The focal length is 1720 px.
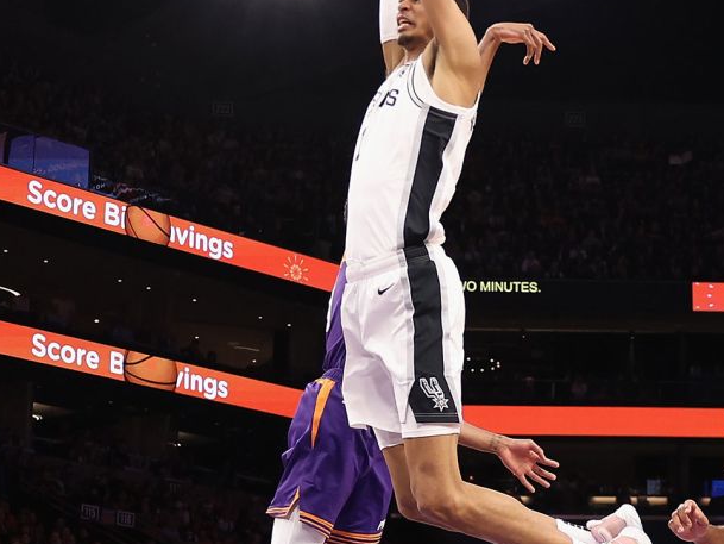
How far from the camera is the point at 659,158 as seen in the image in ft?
122

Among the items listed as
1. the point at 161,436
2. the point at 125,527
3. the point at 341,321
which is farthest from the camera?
the point at 161,436

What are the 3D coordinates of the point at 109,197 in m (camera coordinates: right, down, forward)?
(-4.16, -1.23, 28.92)

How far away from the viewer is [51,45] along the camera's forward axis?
34.6 meters

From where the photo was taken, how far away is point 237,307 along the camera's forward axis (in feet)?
120

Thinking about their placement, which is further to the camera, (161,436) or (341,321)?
(161,436)

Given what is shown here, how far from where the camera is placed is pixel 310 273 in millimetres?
31511

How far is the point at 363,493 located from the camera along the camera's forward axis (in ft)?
22.3

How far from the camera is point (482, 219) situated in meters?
35.2

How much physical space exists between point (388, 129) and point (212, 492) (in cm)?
2576

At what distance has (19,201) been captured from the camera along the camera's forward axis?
27.7 m

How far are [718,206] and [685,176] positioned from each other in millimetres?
1147

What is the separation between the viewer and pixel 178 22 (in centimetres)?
3423

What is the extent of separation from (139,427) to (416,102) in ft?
92.9

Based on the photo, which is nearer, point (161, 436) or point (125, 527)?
point (125, 527)

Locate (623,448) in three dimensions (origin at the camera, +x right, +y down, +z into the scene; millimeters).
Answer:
(5721, 3848, 37171)

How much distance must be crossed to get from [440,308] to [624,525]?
3.89ft

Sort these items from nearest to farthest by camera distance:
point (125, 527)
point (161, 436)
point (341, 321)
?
point (341, 321)
point (125, 527)
point (161, 436)

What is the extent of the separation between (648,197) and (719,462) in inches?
237

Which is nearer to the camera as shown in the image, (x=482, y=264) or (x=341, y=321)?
(x=341, y=321)

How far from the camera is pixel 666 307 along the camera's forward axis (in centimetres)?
3362

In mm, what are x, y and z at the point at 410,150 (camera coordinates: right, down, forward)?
(169, -415, 5918)

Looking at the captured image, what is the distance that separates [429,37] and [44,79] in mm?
28425
